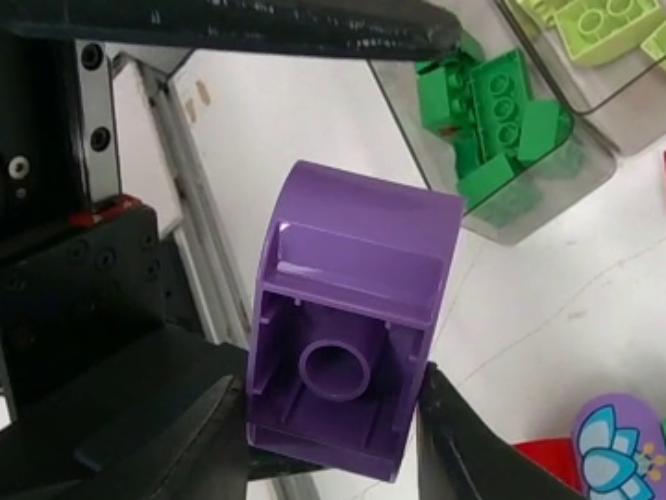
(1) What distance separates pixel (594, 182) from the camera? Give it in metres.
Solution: 0.370 metres.
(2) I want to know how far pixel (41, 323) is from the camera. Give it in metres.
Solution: 0.176 metres.
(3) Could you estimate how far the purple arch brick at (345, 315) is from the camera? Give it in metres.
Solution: 0.132 metres.
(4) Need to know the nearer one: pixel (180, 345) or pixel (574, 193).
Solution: Pixel (180, 345).
